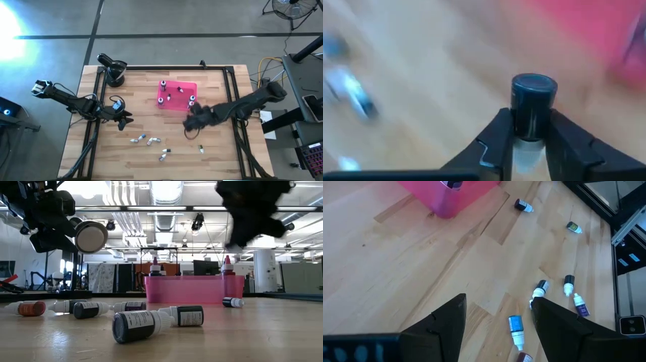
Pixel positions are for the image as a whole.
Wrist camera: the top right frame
- Depth reading at the surface at (394, 146) in inches? Digits only.
= 10.4
- Find the real distance, not the image one, between the dark-capped bottle at (533, 109) and the surface at (441, 77). Give it in inches. Digits only.
= 7.1
- How far off is the surface at (461, 154) from whoever took this picture in inches? Digits only.
= 2.6
- how far away is the surface at (441, 77) from the camera in this shot
Give it in inches. Digits only.
= 10.1
- Need depth of the dark-capped bottle at (533, 109) from the camera. Give it in inches. Digits only.
= 3.5
- How far does the surface at (599, 75) lie from the point of view of this shot in inches? Digits only.
= 8.0
- how far away is the surface at (436, 34) from the camera in this shot
Give it in inches. Digits only.
= 10.4
- Can you tell how far the surface at (464, 119) is from the camera in inches? Digits only.
= 9.5
